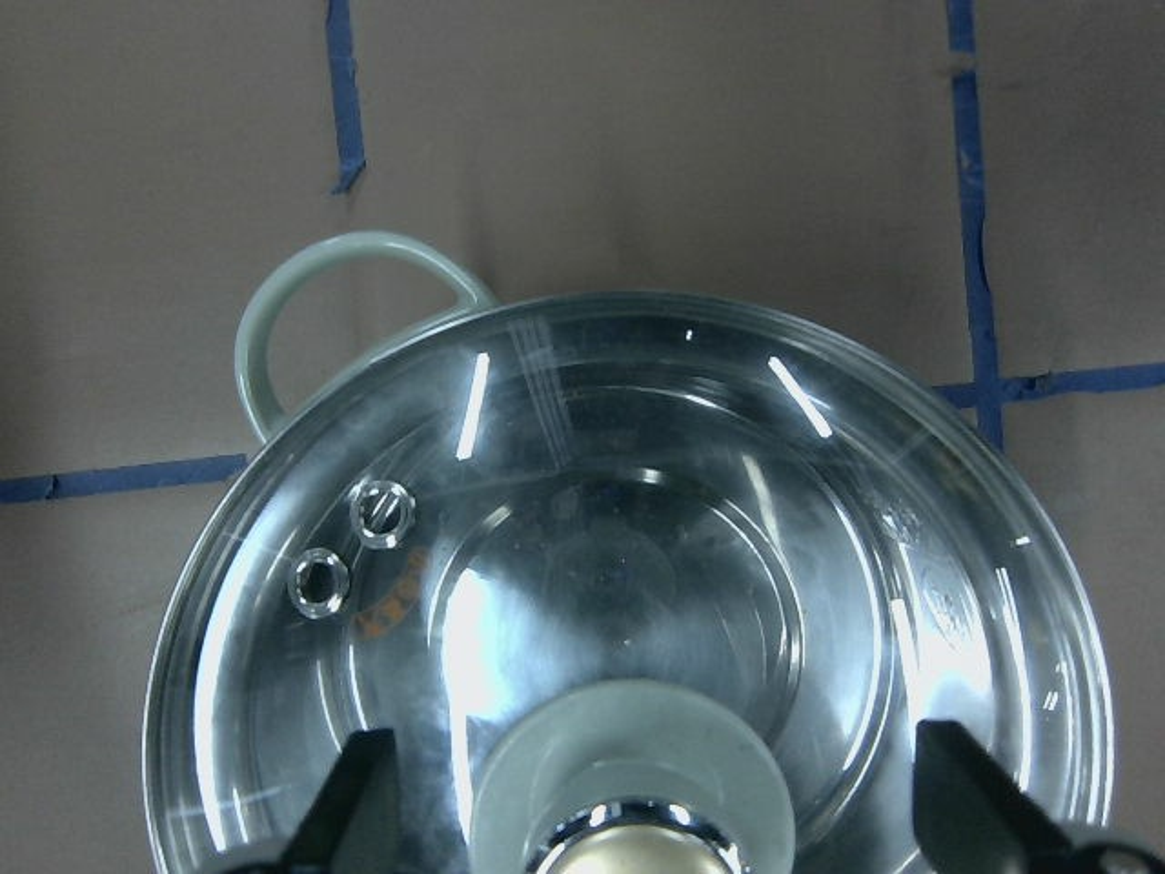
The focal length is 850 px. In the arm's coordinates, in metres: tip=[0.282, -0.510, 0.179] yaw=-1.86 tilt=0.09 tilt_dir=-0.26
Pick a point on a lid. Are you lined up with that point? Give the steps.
Lid: at (568, 492)
Where the gripper would land: (642, 706)
Gap right in the image ≈ -0.018 m
Gap up in the image ≈ 0.036 m
Image right, in the arm's axes = (cos(yaw), sin(yaw)) = (cos(-1.86), sin(-1.86)) = (-0.285, -0.958)
Image up, in the arm's axes = (-sin(yaw), cos(yaw)) = (0.958, -0.285)
Move = gap right × image right + gap up × image up = -0.018 × (-0.285, -0.958) + 0.036 × (0.958, -0.285) = (0.040, 0.007) m
Target = tip + move = (0.282, -0.510) + (0.040, 0.007) = (0.322, -0.503) m
Distance to move = √(0.040² + 0.007²) = 0.041 m
Lined up (within 0.02 m)? 0.041 ≥ 0.02, so no
